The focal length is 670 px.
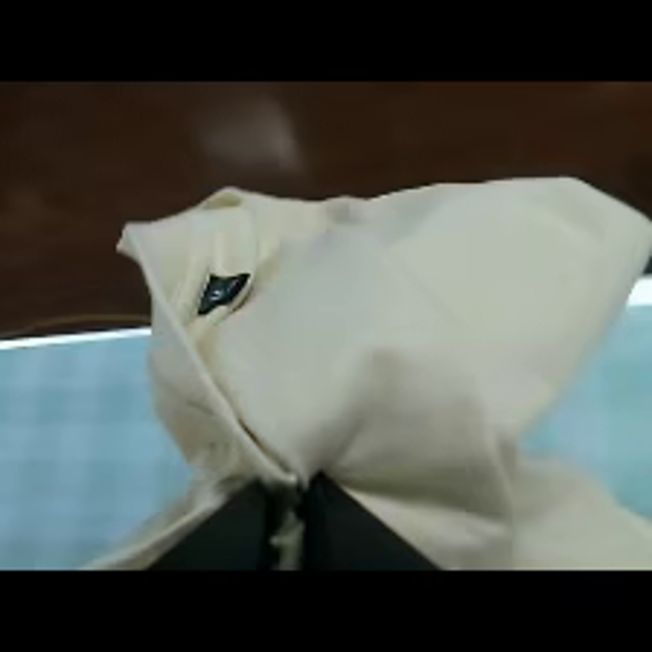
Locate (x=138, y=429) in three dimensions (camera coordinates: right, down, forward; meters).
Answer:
(-0.145, 0.067, 0.666)

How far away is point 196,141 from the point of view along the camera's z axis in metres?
0.69

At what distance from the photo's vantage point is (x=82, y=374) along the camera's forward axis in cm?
71.9

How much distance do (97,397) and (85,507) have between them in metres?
0.12

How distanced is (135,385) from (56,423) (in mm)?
96

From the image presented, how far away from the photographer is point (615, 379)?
0.53 m

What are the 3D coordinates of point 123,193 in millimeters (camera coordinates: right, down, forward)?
(-171, -181, 716)

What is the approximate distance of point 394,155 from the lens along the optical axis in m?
0.62

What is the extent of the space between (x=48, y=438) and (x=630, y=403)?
1.797ft

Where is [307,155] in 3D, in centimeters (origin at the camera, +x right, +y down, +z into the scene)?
(2.3, -20.2, 65.0)

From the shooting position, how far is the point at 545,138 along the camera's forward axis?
0.58 m

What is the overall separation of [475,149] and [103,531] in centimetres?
48.9

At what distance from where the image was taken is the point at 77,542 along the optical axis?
63.1 centimetres

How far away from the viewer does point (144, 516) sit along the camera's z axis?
0.62 meters

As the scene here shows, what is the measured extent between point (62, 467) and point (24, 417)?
87 millimetres

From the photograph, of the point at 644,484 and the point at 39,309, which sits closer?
the point at 644,484

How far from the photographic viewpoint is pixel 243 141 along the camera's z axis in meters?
0.67

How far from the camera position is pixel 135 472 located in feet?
2.12

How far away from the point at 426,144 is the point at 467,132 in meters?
0.04
